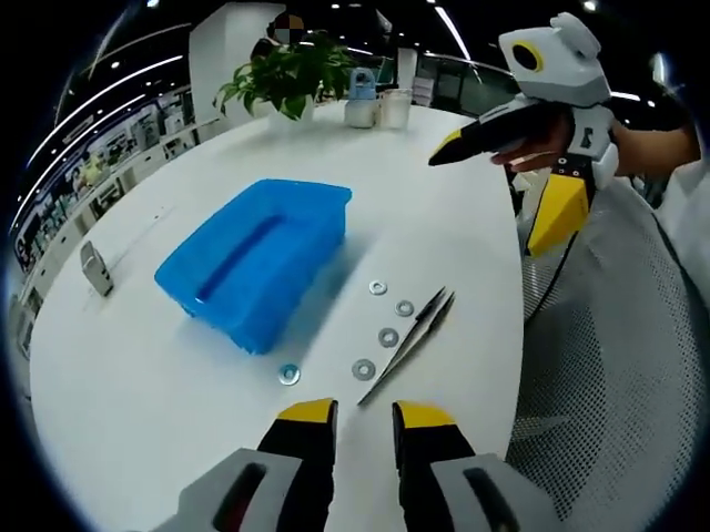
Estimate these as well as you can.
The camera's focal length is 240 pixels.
Any idea how far the point at <439, 351> is from the blue container at <256, 267> in millimeters? Leave out the unit. 185
Roughly how far is the point at <429, 464> from the point at <182, 211> in the actual scene in millimeters? Leave out the unit. 472
Depth check: which is nearer the camera, the point at <424, 403> or the blue container at <256, 267>? point at <424, 403>
Assess if the point at <182, 211> is at a larger distance from the camera than the point at <246, 390>. (yes/no) Yes
Range to the point at <499, 343> in millimeters? Leave out the unit. 170
Estimate how far from the lens the point at <274, 362> is. Measure in millimeters. Leave out the unit. 158
